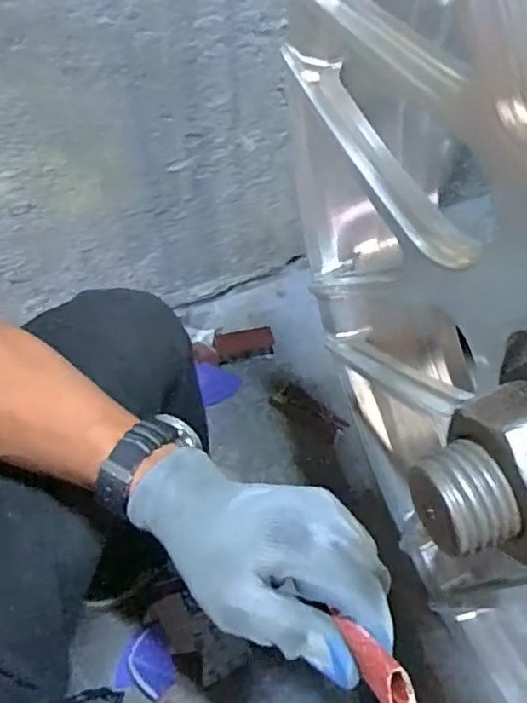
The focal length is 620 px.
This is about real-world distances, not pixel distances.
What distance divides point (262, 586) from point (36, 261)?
0.580 m

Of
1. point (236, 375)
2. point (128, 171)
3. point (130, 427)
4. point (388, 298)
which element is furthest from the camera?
point (236, 375)

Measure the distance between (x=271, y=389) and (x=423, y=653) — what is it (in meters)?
0.417

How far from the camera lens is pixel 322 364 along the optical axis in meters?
0.959

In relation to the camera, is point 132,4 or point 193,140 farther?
point 193,140

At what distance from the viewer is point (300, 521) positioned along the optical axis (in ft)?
1.052

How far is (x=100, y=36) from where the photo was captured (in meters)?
0.583

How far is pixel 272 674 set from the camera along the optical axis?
78.2cm

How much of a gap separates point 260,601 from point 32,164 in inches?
20.89

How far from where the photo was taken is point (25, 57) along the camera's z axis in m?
0.573

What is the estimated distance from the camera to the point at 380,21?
318mm

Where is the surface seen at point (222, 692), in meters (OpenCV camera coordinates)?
(-0.050, 0.420, 0.768)

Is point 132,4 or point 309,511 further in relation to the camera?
point 132,4

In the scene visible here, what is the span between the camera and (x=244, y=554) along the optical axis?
324 mm

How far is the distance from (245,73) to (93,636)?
68.7 cm

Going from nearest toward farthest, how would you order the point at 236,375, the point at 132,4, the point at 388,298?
the point at 388,298, the point at 132,4, the point at 236,375

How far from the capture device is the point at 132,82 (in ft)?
2.076

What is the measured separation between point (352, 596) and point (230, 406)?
64.6cm

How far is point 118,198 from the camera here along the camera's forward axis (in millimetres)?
751

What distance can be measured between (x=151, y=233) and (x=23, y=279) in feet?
0.557

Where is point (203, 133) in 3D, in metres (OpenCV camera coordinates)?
(-0.068, -0.251, 0.723)

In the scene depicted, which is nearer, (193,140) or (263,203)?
(193,140)

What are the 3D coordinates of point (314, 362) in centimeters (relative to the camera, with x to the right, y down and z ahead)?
(7.9, 1.7, 96.0)
